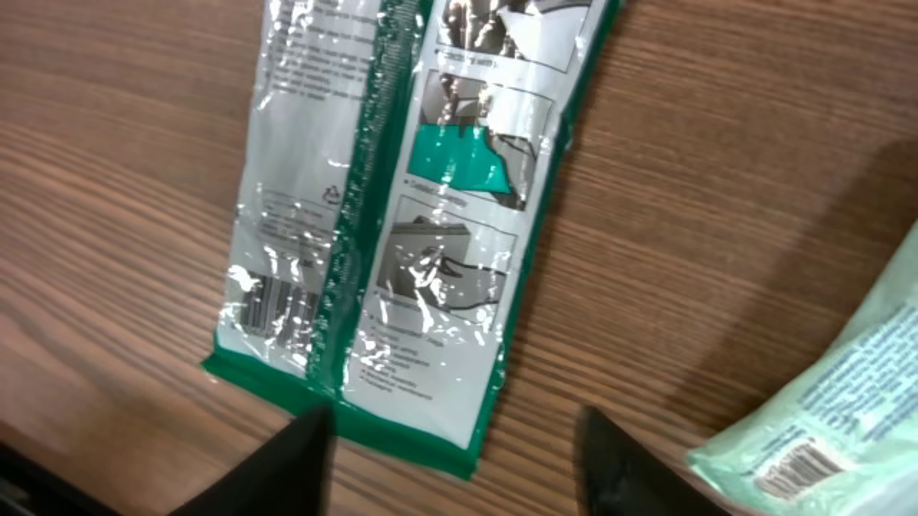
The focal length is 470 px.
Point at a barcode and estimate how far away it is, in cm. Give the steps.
Pixel: (805, 466)
Edge pixels: (762, 489), (830, 453)
Span in the image = √((830 - 762)² + (489 - 453)²) = 77 px
True span ≈ 2.3 cm
Distance from the camera = focal length · true span / span in the image = 470 · 2.3 / 77 = 14.0 cm
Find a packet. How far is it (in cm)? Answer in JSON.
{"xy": [419, 98], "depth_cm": 16.9}
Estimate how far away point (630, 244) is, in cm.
16.7
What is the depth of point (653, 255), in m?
0.166
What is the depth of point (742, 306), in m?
0.159
